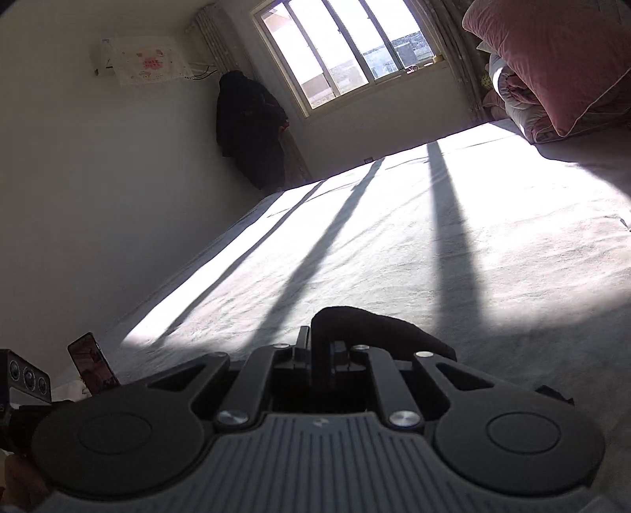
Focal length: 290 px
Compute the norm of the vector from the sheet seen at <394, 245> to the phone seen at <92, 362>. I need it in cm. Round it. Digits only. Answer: 62
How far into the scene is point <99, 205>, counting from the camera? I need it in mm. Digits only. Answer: 1374
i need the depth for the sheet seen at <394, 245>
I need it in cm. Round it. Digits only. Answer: 50
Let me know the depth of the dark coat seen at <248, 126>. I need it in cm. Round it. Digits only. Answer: 223
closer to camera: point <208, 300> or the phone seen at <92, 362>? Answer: phone seen at <92, 362>
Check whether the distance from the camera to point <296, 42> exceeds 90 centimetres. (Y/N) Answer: Y
